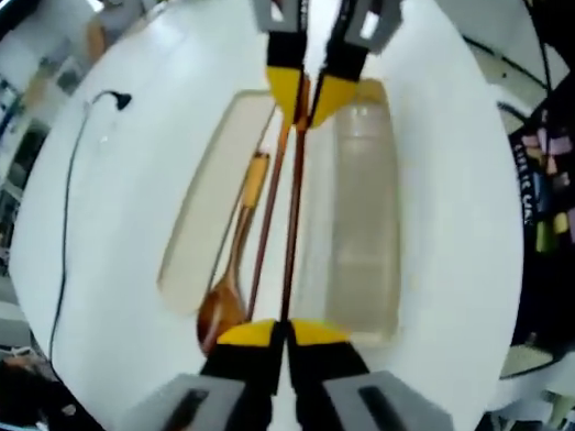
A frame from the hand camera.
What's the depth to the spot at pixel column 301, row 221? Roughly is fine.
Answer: 184 mm.
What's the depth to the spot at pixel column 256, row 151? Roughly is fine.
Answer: 211 mm.
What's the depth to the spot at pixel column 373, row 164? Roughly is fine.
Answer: 188 mm.
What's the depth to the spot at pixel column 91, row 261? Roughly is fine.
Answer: 215 mm.
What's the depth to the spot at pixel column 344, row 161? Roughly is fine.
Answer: 194 mm.
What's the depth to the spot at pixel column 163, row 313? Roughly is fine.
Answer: 179 mm.
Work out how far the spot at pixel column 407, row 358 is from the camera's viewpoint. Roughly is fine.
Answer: 135 mm.
